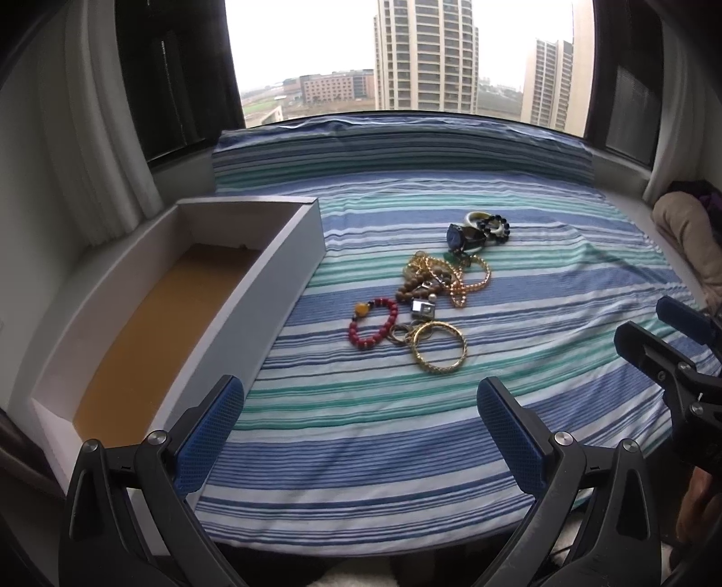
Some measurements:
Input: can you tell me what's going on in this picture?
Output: a gripper is reaching over a cloth-covered surface by a window, with a pile of bracelets and other jewelry next to an open box.
Input: Ranking the striped sheet @ (361, 429) and the point at (339, 146) by distance from the camera, which comes out farther?
Output: The point at (339, 146)
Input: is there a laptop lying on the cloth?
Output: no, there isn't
Input: Range to the point at (424, 158)?
Output: 660 millimetres
Input: Is the camera more than 300 millimetres away from the point at (387, 191)?
Output: Yes
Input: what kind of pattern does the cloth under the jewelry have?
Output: stripes
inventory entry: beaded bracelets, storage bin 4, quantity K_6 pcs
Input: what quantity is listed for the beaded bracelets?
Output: the listed quantity is K_6 pcs.
Input: the point at (187, 269) vs the point at (568, 444), which is further away
Output: The point at (187, 269)
